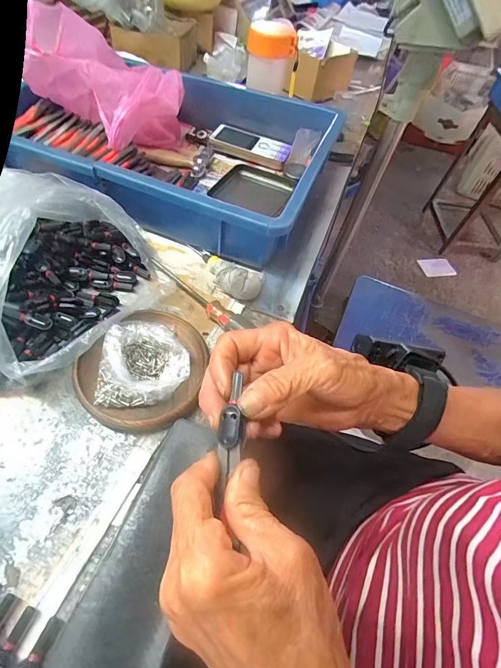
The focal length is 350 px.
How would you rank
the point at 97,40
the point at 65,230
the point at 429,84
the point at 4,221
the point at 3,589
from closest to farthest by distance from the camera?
the point at 3,589 < the point at 4,221 < the point at 65,230 < the point at 97,40 < the point at 429,84

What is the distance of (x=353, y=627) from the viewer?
264mm

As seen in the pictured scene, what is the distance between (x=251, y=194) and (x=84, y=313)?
0.955 feet

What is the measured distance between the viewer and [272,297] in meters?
0.381

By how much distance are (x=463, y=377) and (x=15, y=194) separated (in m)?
1.105

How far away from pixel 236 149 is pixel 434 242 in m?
1.322

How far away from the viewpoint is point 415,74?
23.49 inches

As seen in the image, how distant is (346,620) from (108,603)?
17.7 cm

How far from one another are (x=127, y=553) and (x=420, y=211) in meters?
1.800

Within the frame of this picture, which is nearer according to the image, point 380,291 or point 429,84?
point 429,84

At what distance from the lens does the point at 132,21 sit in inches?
24.53

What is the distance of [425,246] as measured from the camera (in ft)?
5.093

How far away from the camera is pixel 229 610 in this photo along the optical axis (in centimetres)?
12.7

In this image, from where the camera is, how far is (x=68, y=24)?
15.57 inches

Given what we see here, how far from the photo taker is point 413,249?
1536 millimetres

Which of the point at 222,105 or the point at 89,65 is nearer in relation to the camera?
the point at 89,65

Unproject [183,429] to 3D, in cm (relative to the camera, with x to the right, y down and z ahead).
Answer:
(-5.5, 7.7, 27.8)

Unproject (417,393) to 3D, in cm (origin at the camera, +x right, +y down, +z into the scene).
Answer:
(11.8, 4.3, 26.1)

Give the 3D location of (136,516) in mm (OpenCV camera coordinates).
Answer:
(-80, 126, 236)

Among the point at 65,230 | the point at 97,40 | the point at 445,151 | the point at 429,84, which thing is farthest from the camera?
the point at 445,151

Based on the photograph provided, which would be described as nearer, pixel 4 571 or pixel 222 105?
pixel 4 571

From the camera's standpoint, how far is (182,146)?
1.773ft

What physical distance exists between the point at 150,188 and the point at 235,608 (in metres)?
0.350
